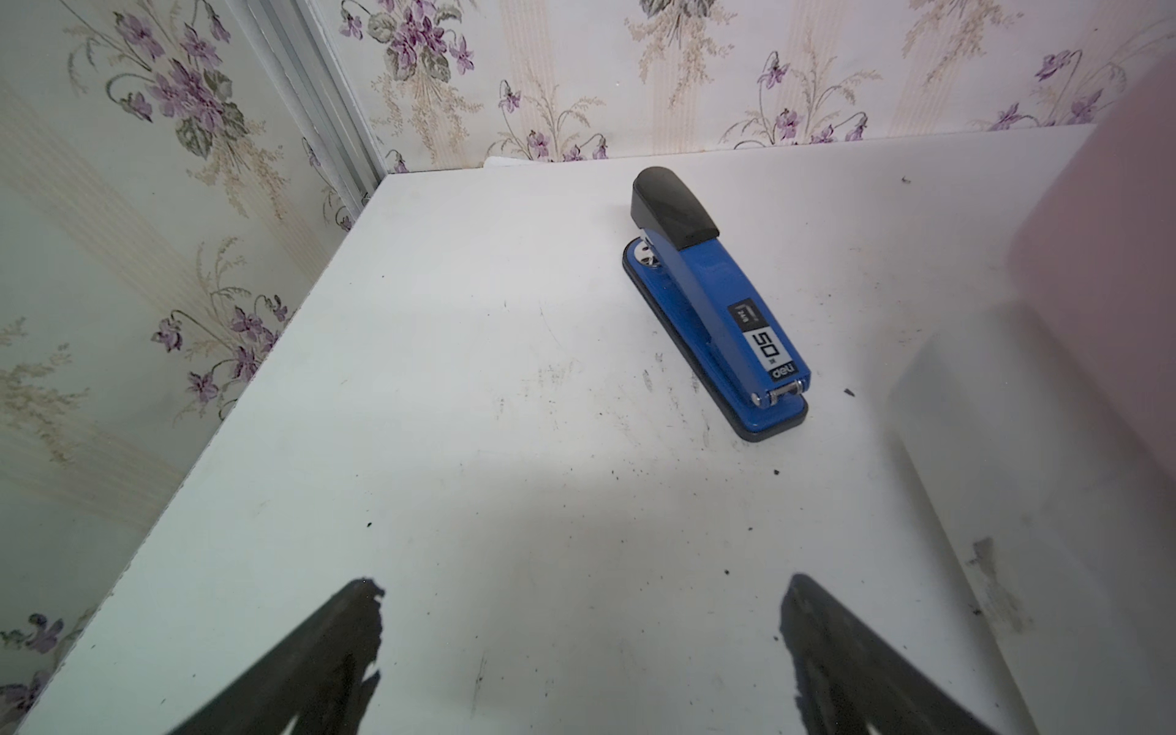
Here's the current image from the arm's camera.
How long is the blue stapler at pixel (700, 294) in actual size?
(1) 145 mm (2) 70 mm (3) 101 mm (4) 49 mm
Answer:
1
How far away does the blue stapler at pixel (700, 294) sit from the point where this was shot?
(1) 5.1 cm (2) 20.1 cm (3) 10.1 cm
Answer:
2
